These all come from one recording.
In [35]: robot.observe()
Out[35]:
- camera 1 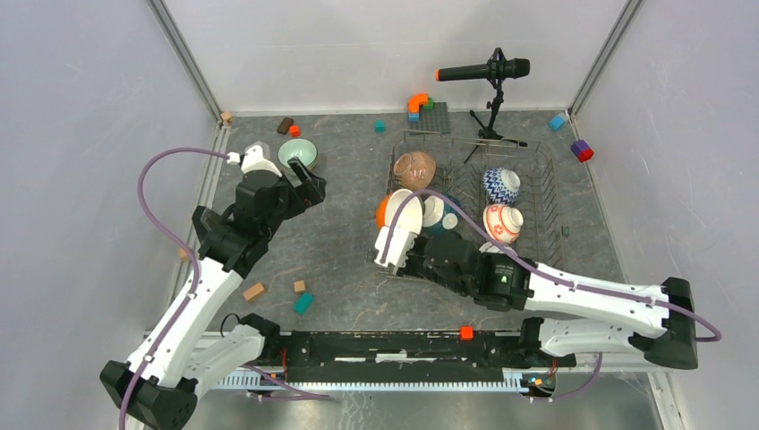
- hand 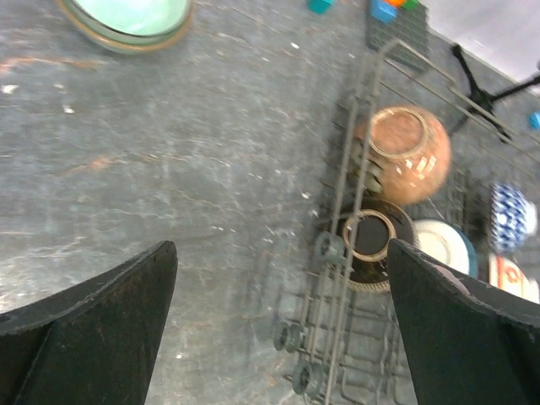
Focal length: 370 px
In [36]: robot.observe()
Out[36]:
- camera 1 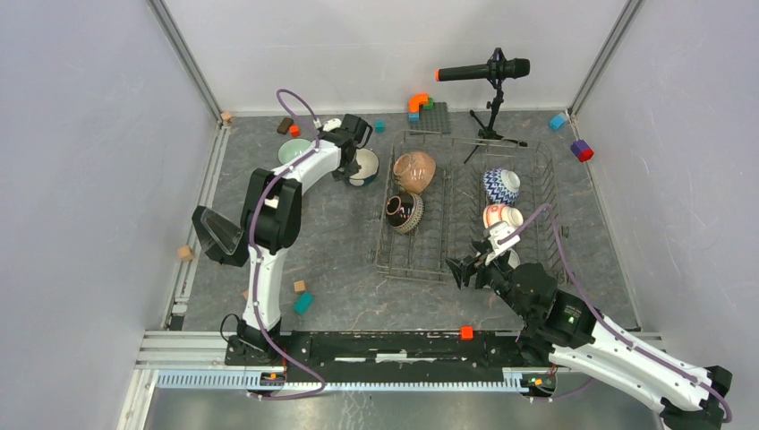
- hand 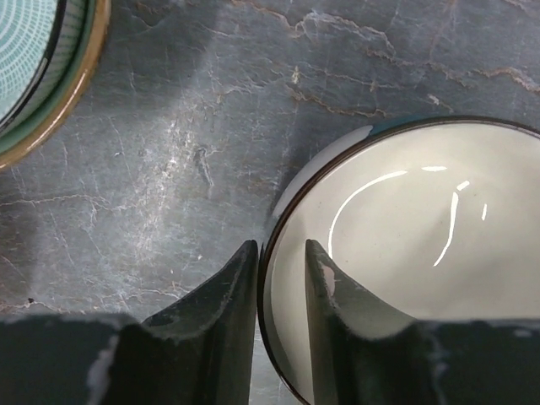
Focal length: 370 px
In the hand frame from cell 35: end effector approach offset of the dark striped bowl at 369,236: 5.2 inches
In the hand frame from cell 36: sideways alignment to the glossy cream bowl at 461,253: 3.0 inches right
